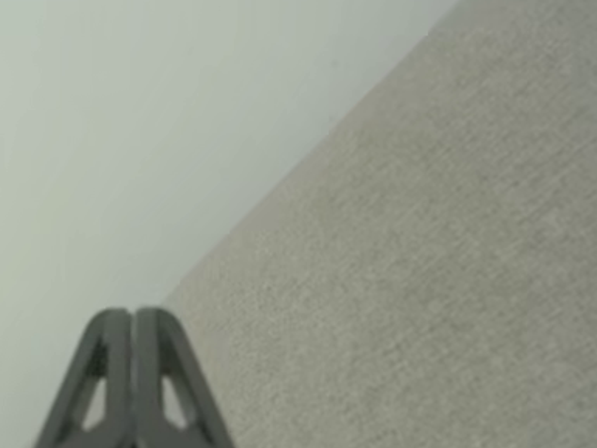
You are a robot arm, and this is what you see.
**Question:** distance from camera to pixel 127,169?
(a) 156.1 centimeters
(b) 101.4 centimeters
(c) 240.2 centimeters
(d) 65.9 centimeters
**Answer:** (d)

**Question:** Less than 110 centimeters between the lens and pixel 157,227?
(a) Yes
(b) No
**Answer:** (a)

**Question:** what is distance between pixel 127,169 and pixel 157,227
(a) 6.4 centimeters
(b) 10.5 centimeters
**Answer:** (a)

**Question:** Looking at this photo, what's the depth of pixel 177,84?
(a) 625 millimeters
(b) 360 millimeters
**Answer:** (a)

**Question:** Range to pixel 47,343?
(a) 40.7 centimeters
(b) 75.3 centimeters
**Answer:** (b)

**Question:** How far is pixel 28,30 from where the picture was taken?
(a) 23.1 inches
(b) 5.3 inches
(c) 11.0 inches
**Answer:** (a)

